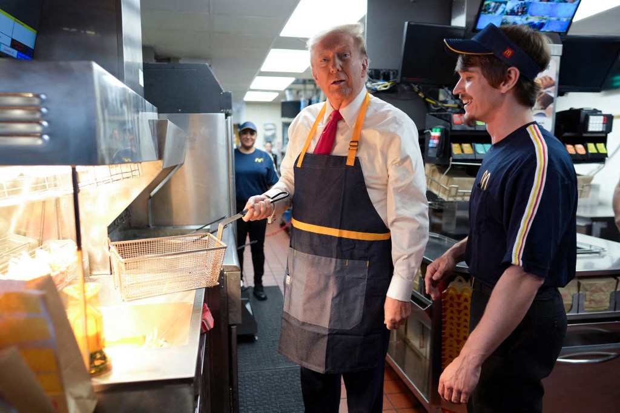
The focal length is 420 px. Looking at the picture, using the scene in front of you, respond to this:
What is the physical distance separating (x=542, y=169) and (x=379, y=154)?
0.58m

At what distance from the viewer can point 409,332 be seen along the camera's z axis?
263cm

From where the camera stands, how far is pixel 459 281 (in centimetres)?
218

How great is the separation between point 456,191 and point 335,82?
1.43 metres

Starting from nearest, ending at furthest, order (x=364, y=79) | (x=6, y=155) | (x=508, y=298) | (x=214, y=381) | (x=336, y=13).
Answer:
(x=6, y=155)
(x=508, y=298)
(x=364, y=79)
(x=214, y=381)
(x=336, y=13)

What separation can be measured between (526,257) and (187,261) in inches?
43.6

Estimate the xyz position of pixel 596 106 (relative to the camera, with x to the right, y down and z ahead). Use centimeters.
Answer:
(366, -128, 531)

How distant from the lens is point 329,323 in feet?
5.31

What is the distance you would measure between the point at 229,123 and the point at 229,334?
5.92ft

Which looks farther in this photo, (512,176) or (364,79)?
(364,79)

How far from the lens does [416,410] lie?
8.41 feet

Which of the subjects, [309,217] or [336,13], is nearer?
[309,217]

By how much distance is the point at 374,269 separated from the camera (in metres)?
1.60

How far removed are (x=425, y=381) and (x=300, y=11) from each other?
388cm

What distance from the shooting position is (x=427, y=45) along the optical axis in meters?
2.92

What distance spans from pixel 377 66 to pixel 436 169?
0.96m

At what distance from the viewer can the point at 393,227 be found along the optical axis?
1.56m

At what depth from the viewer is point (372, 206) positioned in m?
1.60

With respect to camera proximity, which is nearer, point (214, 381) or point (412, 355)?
point (214, 381)

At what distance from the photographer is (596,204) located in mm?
4117

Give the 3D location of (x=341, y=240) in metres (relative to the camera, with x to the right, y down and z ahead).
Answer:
(0.12, 0.13, 1.60)

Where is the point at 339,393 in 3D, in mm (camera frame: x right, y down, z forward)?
(130, 824, 1835)

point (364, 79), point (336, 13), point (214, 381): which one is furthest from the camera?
point (336, 13)
